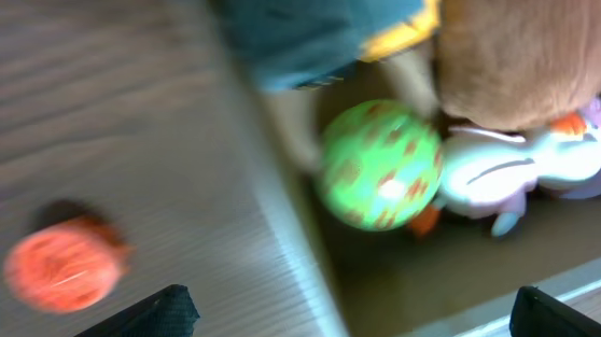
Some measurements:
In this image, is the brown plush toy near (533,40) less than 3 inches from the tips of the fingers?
Nope.
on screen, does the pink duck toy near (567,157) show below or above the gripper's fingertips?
The pink duck toy near (567,157) appears above the gripper's fingertips in the camera image.
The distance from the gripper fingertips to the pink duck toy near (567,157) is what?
15.1 centimetres from the fingertips.
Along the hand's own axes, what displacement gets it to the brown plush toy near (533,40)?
Move the gripper 7.5 centimetres right, 6.2 centimetres up and 7.7 centimetres forward.
